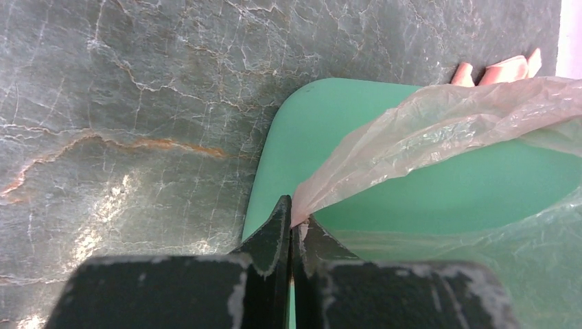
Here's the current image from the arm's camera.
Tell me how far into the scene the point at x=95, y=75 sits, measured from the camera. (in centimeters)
roughly 13.5 centimeters
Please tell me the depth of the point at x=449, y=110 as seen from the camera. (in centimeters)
roughly 15.7 centimeters
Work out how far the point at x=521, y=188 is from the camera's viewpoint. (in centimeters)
roughly 13.7 centimeters
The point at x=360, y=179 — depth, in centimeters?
roughly 14.1 centimeters
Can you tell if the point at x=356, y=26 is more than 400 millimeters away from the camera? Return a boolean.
false
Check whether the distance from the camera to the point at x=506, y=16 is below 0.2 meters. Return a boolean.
false
